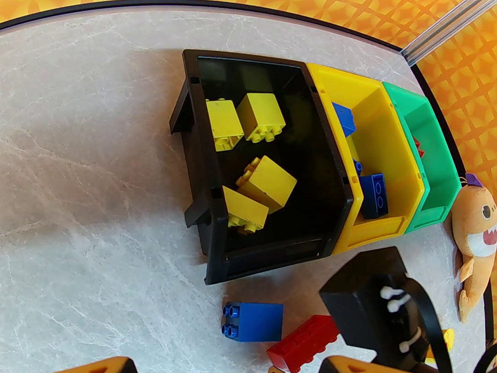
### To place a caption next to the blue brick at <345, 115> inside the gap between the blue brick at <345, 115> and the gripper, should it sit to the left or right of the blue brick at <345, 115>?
Left.

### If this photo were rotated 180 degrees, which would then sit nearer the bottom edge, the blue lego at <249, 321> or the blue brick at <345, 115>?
The blue brick.

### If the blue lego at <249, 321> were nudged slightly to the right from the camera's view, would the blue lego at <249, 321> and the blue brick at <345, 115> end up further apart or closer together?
Closer together.

